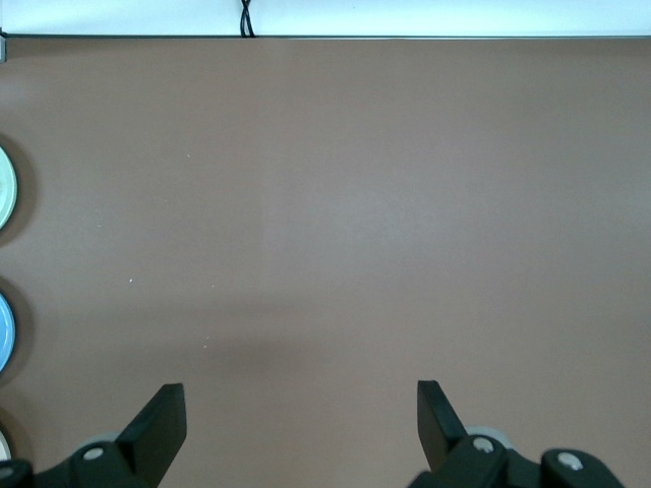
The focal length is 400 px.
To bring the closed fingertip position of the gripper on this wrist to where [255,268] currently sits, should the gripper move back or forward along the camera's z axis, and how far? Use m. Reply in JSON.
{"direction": "forward", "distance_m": 0.464}

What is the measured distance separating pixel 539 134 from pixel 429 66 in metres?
0.212

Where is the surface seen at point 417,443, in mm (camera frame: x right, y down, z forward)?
(145, 321, 633)

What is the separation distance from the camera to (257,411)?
62.6cm

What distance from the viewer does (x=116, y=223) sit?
24.47 inches

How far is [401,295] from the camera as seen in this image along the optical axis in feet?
2.081

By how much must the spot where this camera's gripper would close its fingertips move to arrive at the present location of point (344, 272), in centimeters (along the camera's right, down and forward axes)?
(3.7, -1.6, 46.8)

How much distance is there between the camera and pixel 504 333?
0.638 m

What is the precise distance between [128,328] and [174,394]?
1.824ft

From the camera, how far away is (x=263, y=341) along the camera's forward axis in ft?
2.059

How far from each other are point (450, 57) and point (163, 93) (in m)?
0.466

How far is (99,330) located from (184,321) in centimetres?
13.6

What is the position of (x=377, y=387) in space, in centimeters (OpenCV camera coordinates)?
(8.0, 22.9, 63.2)

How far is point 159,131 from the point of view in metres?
0.624

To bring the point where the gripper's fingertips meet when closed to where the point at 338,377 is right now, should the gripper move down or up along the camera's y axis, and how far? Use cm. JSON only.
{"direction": "down", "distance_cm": 15.2}

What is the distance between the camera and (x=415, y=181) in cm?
63.5

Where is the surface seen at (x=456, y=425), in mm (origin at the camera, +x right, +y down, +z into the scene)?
(38, 53, 116)

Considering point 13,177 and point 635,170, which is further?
point 635,170

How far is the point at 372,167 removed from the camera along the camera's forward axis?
24.92 inches

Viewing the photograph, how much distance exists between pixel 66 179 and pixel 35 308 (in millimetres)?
211

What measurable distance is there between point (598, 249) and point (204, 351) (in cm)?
66.2

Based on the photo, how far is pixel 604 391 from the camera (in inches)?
25.27

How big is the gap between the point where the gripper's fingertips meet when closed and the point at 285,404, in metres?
0.506
